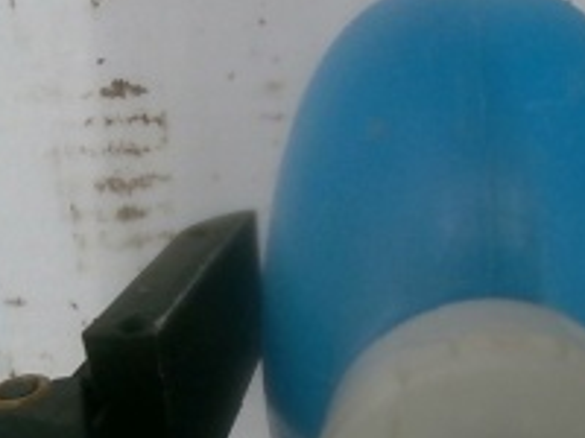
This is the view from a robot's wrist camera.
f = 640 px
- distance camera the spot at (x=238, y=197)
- 23.9 centimetres.
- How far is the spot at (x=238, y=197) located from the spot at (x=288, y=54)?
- About 5.5 centimetres.
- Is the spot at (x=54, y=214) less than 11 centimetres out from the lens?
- no
